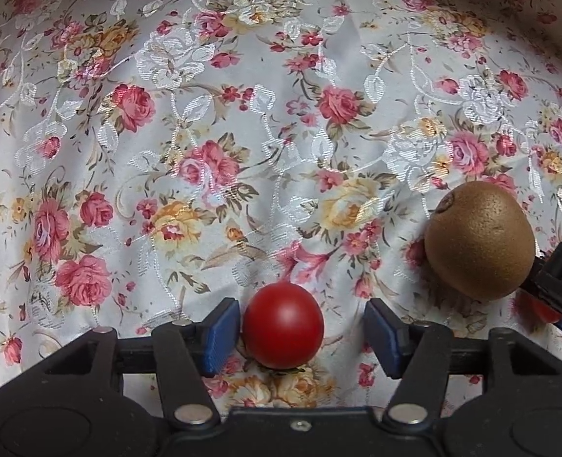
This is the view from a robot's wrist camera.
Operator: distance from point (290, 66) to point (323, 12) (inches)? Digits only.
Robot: 1.9
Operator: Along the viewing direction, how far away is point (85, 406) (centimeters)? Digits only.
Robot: 5.8
